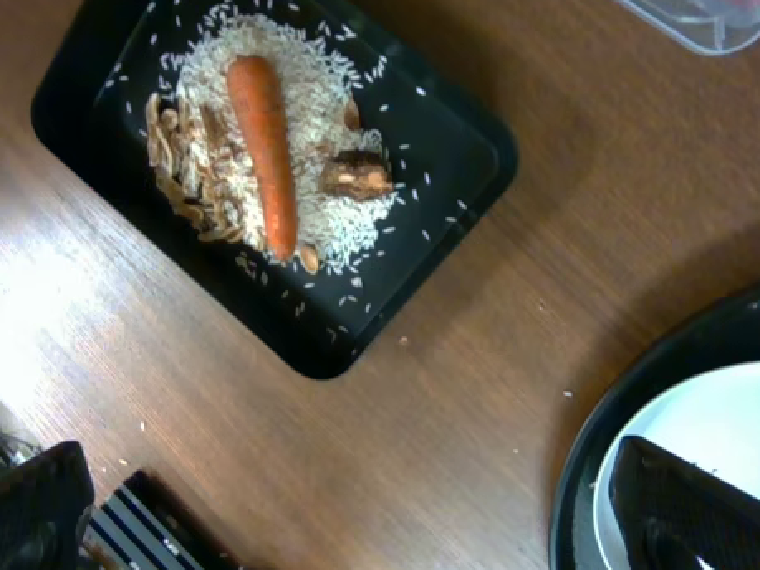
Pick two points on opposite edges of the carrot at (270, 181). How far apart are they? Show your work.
True size ~ 12.4 cm
Opposite edges: (248, 57), (285, 259)
Size in pixels = sqrt((285 - 248)**2 + (259 - 57)**2) = 205 px
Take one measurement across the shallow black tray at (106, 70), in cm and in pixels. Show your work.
True size ~ 19.5 cm
Opposite edges: (159, 245), (363, 15)
Size in pixels = sqrt((363 - 159)**2 + (245 - 15)**2) = 307 px
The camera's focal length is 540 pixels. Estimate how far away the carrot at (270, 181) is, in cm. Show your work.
Distance from the camera = focal length * true size / size in pixels = 540 * 12.4 / 205 = 32.7 cm
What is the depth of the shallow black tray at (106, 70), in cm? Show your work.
Distance from the camera = focal length * true size / size in pixels = 540 * 19.5 / 307 = 34.3 cm
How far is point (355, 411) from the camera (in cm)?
37.2
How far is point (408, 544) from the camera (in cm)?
37.9
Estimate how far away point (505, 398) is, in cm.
34.4
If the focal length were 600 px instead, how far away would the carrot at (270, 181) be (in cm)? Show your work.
Distance from the camera = focal length * true size / size in pixels = 600 * 12.4 / 205 = 36.3 cm
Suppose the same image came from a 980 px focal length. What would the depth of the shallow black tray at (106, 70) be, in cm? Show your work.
Distance from the camera = focal length * true size / size in pixels = 980 * 19.5 / 307 = 62.2 cm
